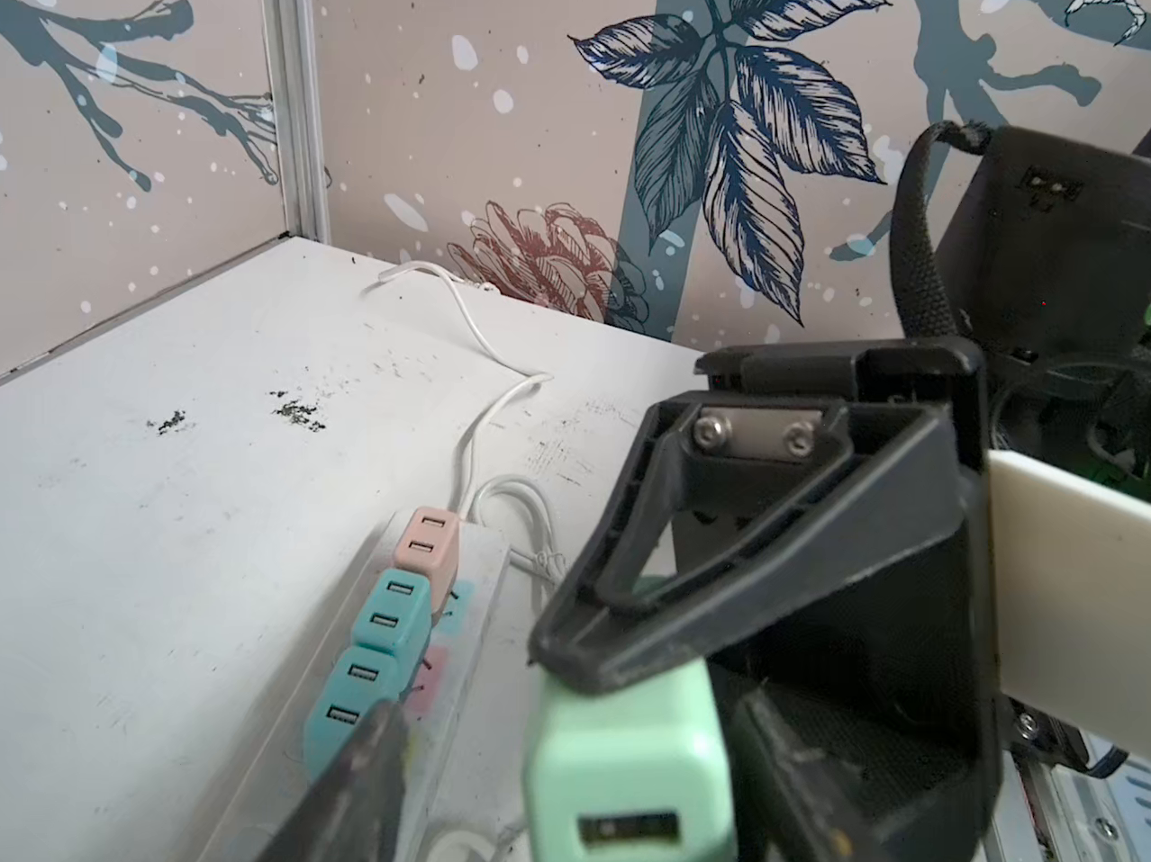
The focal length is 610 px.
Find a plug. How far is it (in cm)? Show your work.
Pixel: (393, 622)
Edges: (381, 651), (419, 575)
Apparent span = √((419 − 381)² + (651 − 575)²) = 85 px
Real span ≈ 3.7 cm
Distance = focal length × real span / apparent span = 610 × 3.7 / 85 = 26.6 cm
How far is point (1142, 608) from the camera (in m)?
0.107
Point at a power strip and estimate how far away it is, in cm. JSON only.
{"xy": [273, 786], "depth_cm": 26.2}
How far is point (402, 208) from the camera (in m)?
0.780
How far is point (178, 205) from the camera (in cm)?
65.3
